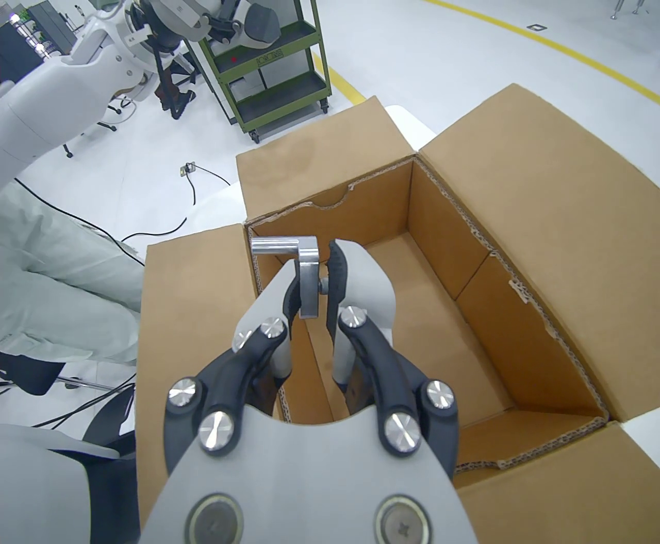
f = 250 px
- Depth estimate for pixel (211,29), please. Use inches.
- 10.0 in
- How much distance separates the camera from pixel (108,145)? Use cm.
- 217.7 cm
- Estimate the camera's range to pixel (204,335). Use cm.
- 23.8 cm
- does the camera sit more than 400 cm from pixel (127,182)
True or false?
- false
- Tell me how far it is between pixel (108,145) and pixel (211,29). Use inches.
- 110.2 in
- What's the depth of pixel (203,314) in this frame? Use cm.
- 24.9 cm
